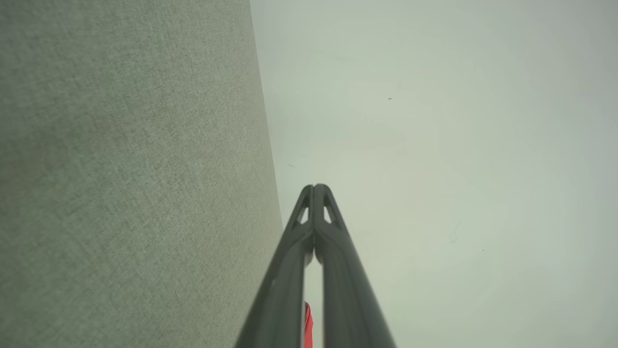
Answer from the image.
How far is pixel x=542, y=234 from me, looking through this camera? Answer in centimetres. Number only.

60.2

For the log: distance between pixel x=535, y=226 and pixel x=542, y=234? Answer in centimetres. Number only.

3.6

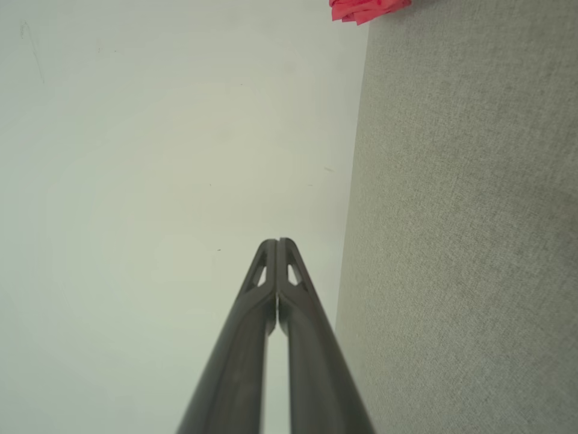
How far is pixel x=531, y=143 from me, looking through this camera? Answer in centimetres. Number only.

13.9

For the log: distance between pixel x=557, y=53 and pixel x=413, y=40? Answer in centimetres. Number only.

14.0

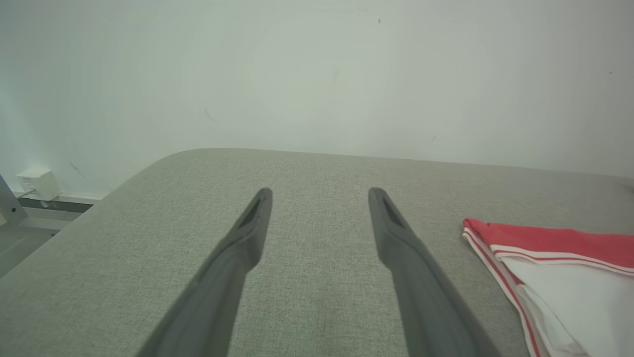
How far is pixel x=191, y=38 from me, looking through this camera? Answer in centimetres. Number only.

53.0

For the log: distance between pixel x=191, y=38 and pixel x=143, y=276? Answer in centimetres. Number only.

54.2

